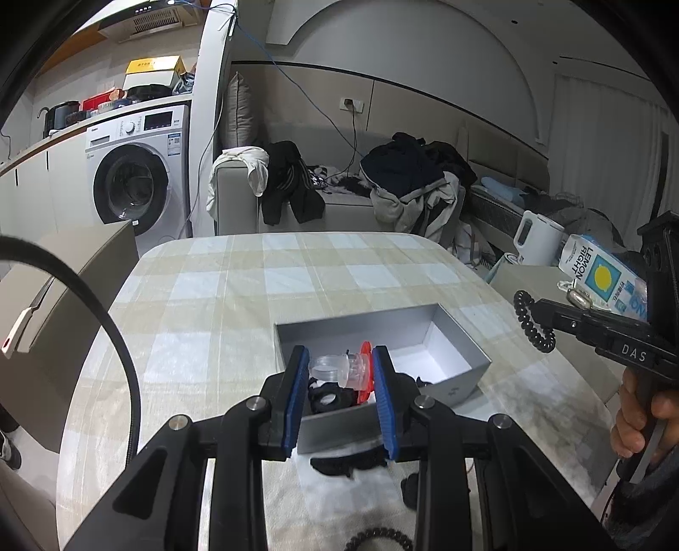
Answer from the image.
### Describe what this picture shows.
A gripper with blue-tipped jaws is held over an open grey box of small items on a checked tabletop, with another black gripper held in a hand at the right and a washing machine and a clothes-strewn sofa behind.

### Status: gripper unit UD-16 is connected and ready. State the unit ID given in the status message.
The unit ID is UD-16.

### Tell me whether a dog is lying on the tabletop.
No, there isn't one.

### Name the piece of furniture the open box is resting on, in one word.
Table

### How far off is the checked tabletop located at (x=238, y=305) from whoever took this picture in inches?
~13.3 inches.

